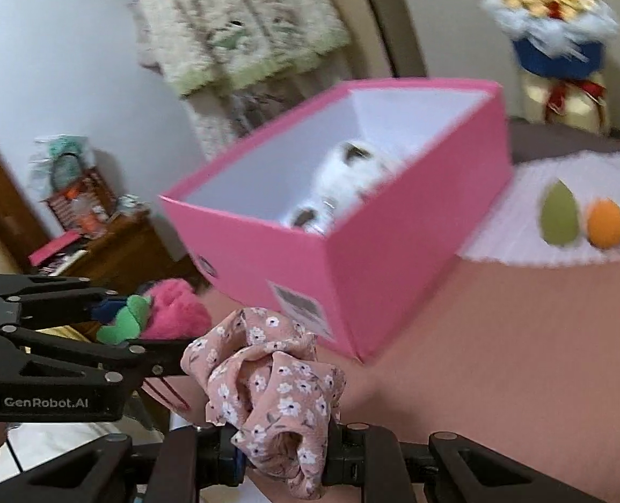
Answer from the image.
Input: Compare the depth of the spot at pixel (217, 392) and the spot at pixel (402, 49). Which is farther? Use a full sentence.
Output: Of the spot at pixel (217, 392) and the spot at pixel (402, 49), the one sitting further away is the spot at pixel (402, 49).
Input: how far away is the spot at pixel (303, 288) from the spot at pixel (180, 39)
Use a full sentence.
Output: A string stretched from the spot at pixel (180, 39) to the spot at pixel (303, 288) would measure 91.4 centimetres.
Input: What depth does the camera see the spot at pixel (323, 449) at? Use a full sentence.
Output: Relative to the camera, the spot at pixel (323, 449) sits at a depth of 9.1 centimetres.
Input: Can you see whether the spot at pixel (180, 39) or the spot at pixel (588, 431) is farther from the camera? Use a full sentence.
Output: Measured from the camera, the farther of the spot at pixel (180, 39) and the spot at pixel (588, 431) is the spot at pixel (180, 39).
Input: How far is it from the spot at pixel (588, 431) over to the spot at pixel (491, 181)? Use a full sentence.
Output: Measured in 3D, the distance from the spot at pixel (588, 431) to the spot at pixel (491, 181) is 24.2 centimetres.
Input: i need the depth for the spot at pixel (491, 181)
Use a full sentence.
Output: In camera coordinates, the spot at pixel (491, 181) has a depth of 34.9 centimetres.
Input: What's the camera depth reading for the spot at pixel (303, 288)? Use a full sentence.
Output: From where the picture was taken, the spot at pixel (303, 288) is about 25.0 centimetres away.
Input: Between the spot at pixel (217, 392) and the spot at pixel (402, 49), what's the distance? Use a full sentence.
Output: The direct distance between the spot at pixel (217, 392) and the spot at pixel (402, 49) works out to 133.1 centimetres.
